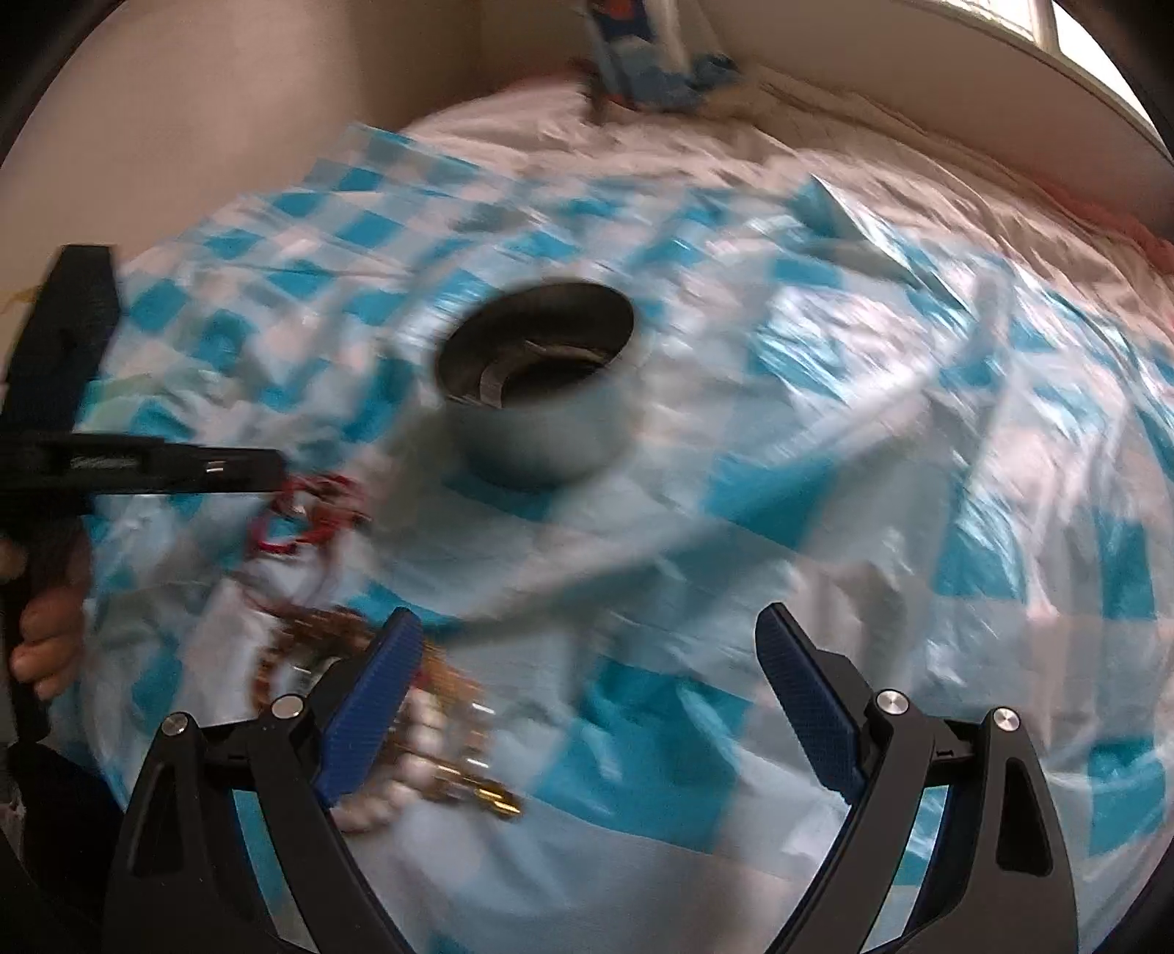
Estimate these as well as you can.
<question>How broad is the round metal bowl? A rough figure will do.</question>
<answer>That'd be about 3 inches.</answer>
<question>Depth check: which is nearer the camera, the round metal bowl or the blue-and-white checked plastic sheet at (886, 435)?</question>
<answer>The closer one is the blue-and-white checked plastic sheet.</answer>
